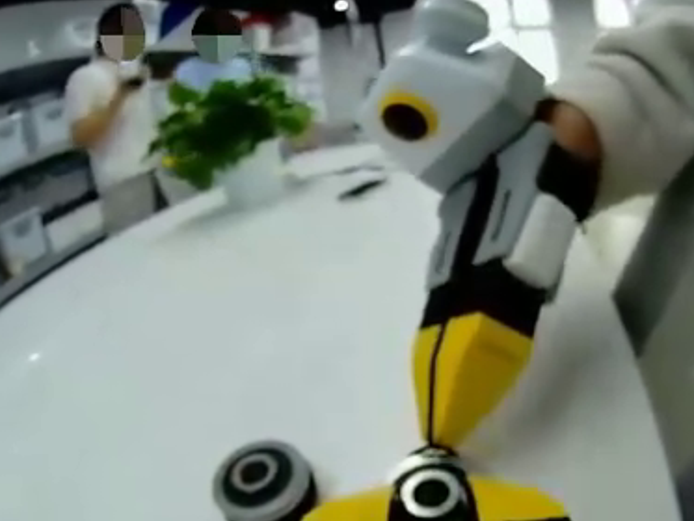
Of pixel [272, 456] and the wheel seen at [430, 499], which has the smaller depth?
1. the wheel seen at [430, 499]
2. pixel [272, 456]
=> 1
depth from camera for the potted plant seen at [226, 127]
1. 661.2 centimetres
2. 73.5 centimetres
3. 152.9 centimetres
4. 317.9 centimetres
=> 2
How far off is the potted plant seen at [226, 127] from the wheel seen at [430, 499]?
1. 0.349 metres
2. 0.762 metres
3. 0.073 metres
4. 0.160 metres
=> 2
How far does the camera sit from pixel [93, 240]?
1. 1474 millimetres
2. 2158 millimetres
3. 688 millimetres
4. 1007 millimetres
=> 2
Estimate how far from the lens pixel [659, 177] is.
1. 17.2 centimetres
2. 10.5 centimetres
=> 1
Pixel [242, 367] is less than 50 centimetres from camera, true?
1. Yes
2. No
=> 1
